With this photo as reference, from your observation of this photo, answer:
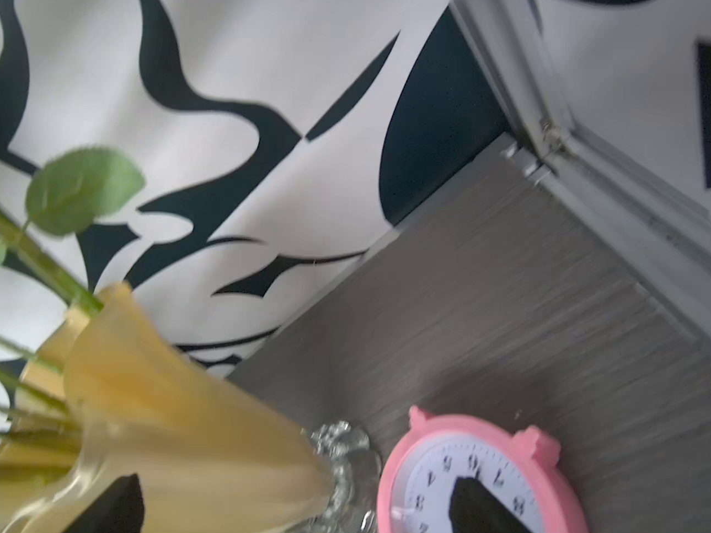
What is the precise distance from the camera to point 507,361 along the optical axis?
270mm

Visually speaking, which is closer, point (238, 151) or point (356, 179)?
point (238, 151)

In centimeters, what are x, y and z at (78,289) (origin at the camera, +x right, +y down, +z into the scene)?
(-12.3, 0.9, 15.0)

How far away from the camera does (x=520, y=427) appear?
24.6 cm

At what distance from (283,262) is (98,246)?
0.605 ft

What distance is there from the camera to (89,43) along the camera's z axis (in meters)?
0.24

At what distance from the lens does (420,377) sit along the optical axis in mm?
303

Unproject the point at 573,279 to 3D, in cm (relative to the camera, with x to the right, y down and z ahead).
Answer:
(14.5, 0.9, 26.9)

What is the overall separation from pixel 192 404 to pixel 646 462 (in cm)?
23.4

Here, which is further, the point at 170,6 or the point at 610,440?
the point at 170,6

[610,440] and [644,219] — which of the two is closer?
[610,440]

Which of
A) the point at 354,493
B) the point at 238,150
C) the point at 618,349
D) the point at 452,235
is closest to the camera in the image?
the point at 618,349

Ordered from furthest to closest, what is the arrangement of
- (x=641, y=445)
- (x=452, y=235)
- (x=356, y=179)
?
(x=356, y=179), (x=452, y=235), (x=641, y=445)

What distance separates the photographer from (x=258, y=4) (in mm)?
259

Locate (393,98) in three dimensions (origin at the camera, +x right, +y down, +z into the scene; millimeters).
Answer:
(30, -135, 332)

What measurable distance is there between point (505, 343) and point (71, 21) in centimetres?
35.9

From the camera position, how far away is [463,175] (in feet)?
1.27

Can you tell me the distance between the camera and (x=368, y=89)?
320 millimetres

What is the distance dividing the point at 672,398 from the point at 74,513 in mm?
279

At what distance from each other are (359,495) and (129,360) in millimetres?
211

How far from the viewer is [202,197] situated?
33.5 cm

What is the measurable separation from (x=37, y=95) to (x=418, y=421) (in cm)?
34.5

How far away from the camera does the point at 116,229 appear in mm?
329
